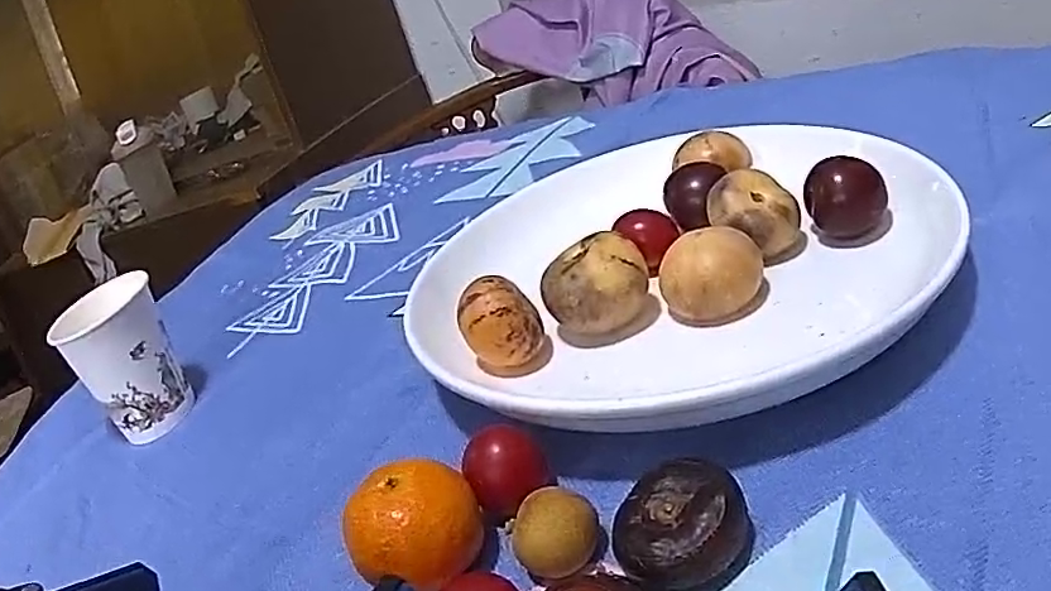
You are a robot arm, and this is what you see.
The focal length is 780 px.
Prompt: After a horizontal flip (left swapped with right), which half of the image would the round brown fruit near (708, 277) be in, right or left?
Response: Left

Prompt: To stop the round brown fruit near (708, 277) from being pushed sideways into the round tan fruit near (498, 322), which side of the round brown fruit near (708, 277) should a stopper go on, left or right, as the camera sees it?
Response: Left

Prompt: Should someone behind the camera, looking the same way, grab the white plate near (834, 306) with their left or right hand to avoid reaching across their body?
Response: Right

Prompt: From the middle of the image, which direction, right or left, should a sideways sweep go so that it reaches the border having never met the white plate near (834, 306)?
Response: Left

